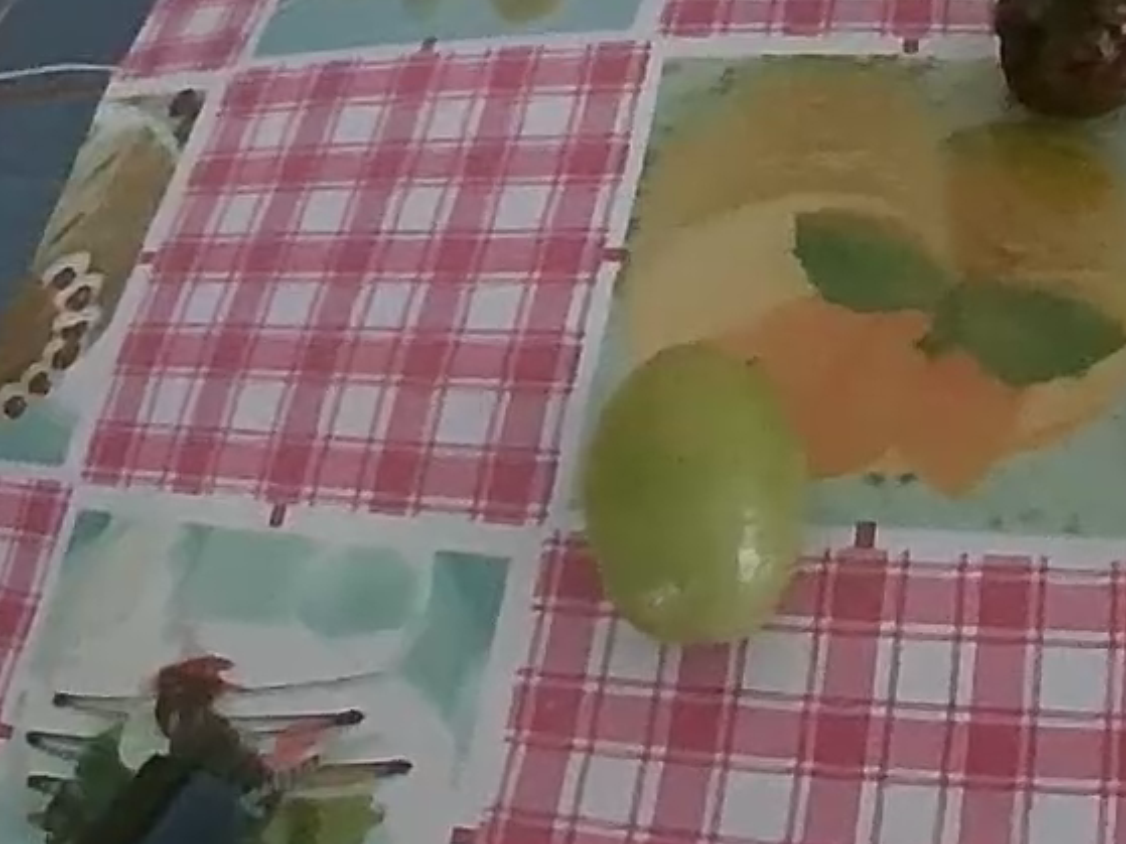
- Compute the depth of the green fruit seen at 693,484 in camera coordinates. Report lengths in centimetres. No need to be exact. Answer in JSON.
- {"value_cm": 20}
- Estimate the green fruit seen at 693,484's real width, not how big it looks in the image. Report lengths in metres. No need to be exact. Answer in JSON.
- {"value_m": 0.04}
